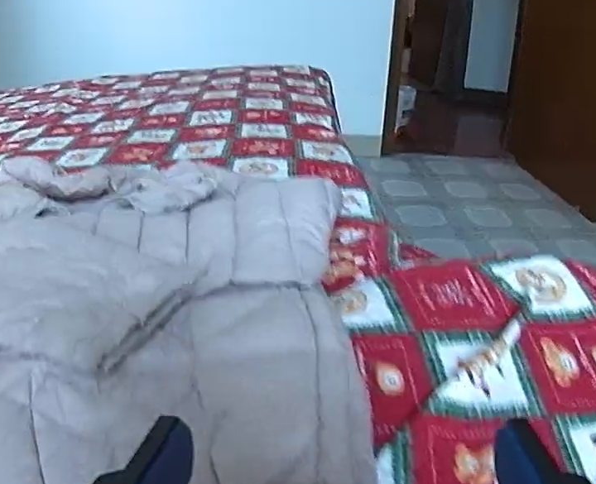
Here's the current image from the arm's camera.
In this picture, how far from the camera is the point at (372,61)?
~238.5 centimeters.
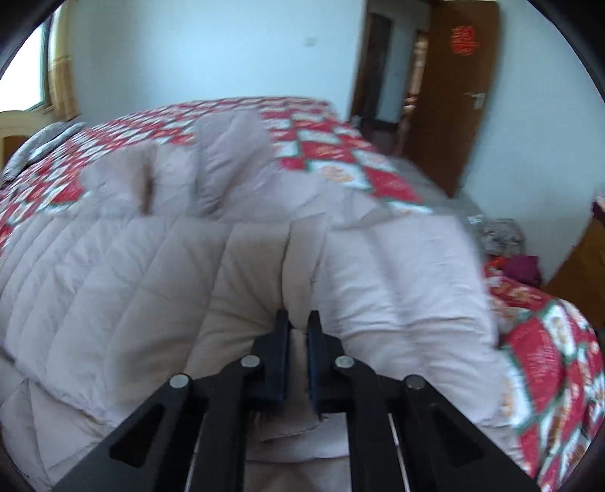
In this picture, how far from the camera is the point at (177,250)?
~14.3 centimeters.
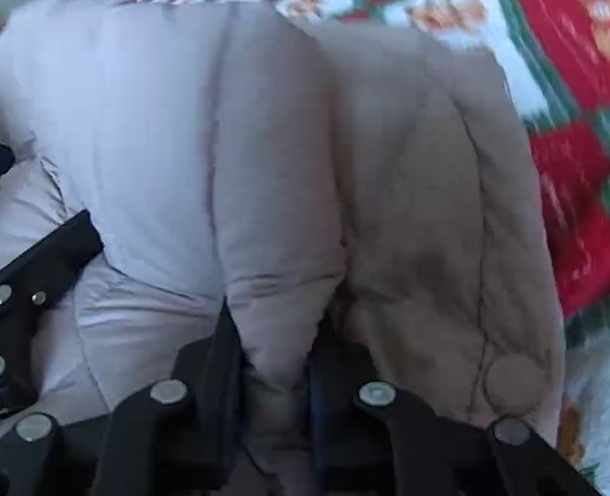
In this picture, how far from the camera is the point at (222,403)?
~7.7 centimeters.
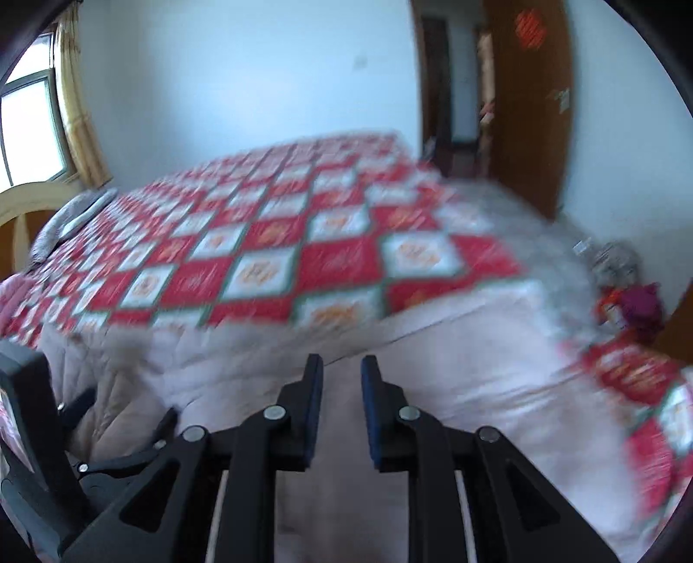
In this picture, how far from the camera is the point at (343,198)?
~45.1 centimeters.
